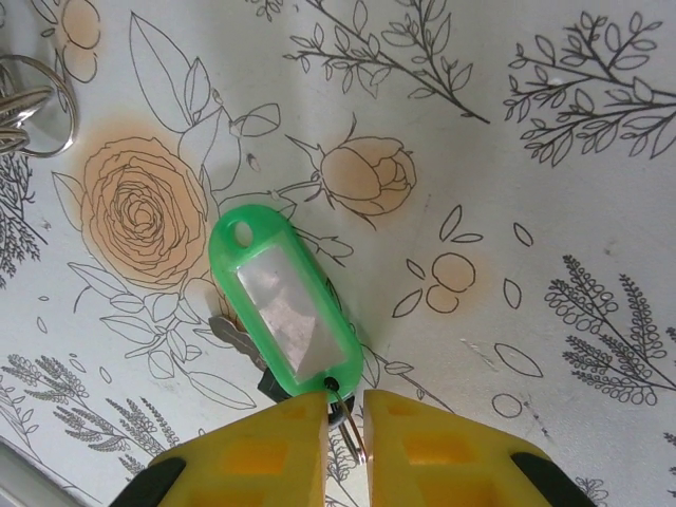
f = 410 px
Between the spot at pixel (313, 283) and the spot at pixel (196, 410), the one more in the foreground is the spot at pixel (313, 283).
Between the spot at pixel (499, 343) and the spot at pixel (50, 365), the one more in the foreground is the spot at pixel (499, 343).
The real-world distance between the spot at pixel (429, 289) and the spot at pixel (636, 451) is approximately 53 mm.
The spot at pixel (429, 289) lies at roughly 86 mm from the camera.
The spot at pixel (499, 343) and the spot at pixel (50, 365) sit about 131 mm from each other.
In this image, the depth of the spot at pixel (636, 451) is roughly 83 mm.
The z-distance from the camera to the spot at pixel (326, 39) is 77 mm.
